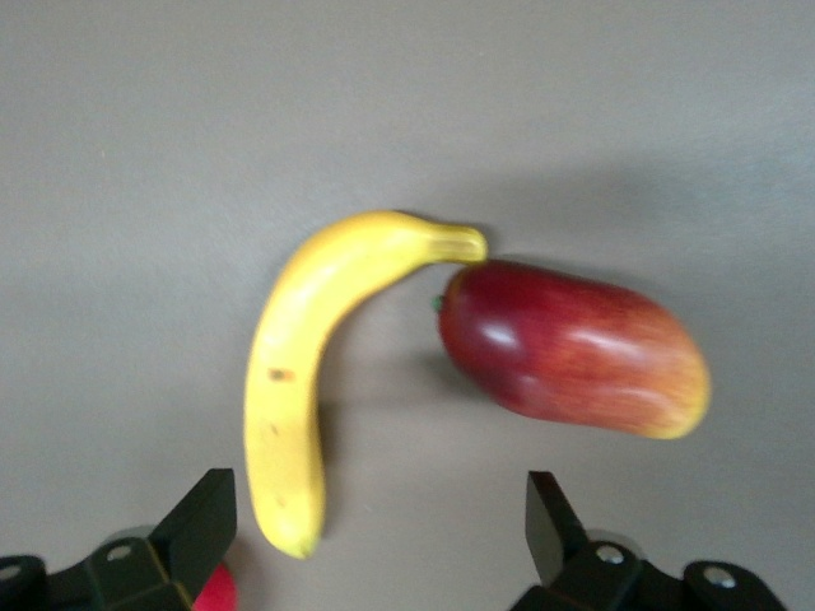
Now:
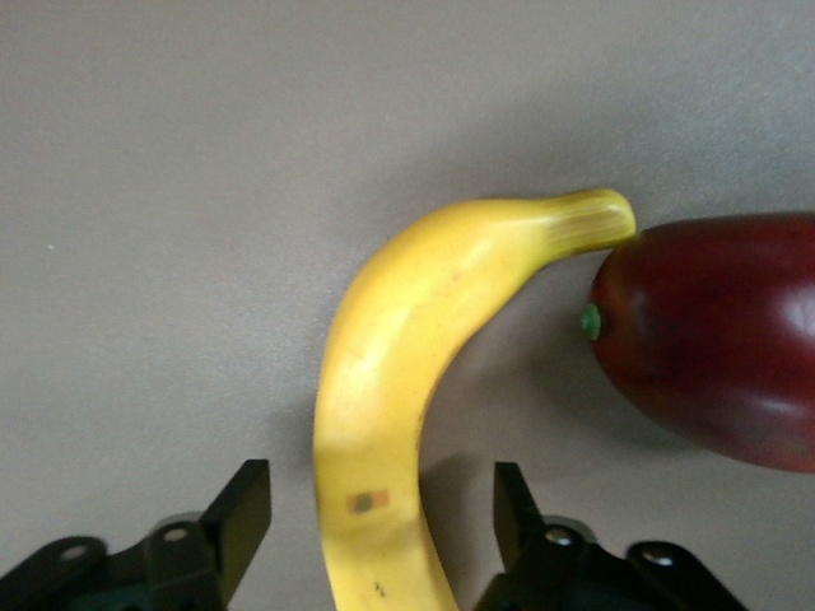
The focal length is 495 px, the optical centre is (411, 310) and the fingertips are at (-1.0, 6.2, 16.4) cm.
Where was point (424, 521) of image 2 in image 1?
[315, 400]
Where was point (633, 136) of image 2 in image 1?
[507, 198]
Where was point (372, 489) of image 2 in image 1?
[286, 369]
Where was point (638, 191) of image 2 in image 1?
[501, 233]
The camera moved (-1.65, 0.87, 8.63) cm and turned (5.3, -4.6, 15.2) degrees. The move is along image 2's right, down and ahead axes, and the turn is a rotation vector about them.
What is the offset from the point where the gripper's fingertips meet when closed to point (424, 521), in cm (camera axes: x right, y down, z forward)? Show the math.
Match in image 1: (315, 400)
Lens distortion: small
Corrected for the turn = (315, 400) rotated by (-5.3, 4.6, -15.2) degrees = (387, 464)
Shift in y = 464 − 521 = -57 px
Pixels from centre = 464 − 310 = 154 px
Depth = (focal length × move down − pixels from centre × move ahead) ÷ shift = (495 × 0.87 − 154 × 8.63) ÷ (-57) = (430.65 − 1329.02) ÷ (-57) = -898.37 ÷ (-57) = 15.8 cm
Right of the camera = (x − centre x) × depth ÷ focal length = (424 − 411) × 15.8 ÷ 495 = 0.4 cm
Down from the camera = (y − centre y) × depth ÷ focal length = (521 − 310) × 15.8 ÷ 495 = 6.7 cm
Offset = (right, down, depth) − fingertips = (0.4, 6.7, 15.8) − (-1.0, 6.2, 16.4) = (1.4, 0.5, -0.6) cm
Would closing now pinch that exact spot? yes
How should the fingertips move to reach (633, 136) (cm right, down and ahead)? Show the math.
Match in image 1: (507, 198)
Lens distortion: small
Corrected for the turn = (507, 198) rotated by (-5.3, 4.6, -15.2) degrees = (519, 217)
Shift in x = 519 − 633 = -114 px
Pixels from centre = 519 − 411 = 108 px
Depth = (focal length × move right − pixels from centre × move ahead) ÷ shift = (495 × (-1.65) − 108 × 8.63) ÷ (-114) = (-816.75 − 932.04) ÷ (-114) = -1748.79 ÷ (-114) = 15.3 cm
Right of the camera = (x − centre x) × depth ÷ focal length = (633 − 411) × 15.3 ÷ 495 = 6.9 cm
Down from the camera = (y − centre y) × depth ÷ focal length = (136 − 310) × 15.3 ÷ 495 = -5.4 cm
Offset = (right, down, depth) − fingertips = (6.9, -5.4, 15.3) − (-1.0, 6.2, 16.4) = (7.9, -11.6, -1.1) cm
Would closing now pinch that exact spot? no
